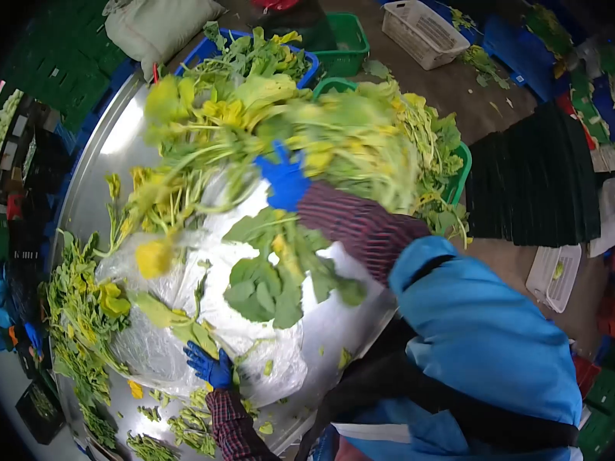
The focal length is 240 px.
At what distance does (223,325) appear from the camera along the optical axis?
0.510 m

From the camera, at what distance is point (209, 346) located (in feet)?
1.663

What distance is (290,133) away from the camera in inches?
17.84

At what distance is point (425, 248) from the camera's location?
26.7cm

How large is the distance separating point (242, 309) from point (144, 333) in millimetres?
344

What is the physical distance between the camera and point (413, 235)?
299 mm

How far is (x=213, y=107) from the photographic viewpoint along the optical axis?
1.447ft

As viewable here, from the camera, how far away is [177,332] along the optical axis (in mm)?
502

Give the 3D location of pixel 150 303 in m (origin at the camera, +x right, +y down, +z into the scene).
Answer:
(-0.405, 0.181, 0.488)

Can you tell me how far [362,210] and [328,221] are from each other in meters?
0.058

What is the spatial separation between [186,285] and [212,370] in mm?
218

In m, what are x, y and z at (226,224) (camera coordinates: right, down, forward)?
(-0.187, -0.015, 0.524)

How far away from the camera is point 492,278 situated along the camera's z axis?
0.177 meters

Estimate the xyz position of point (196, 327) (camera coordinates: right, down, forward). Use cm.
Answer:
(-28.0, 23.6, 50.7)

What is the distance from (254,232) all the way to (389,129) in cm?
36.6

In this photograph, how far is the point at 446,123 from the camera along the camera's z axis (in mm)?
619

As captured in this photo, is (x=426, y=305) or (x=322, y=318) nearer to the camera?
(x=426, y=305)

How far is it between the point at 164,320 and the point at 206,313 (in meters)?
0.127

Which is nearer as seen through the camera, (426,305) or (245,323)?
(426,305)

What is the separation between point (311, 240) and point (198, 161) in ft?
1.003
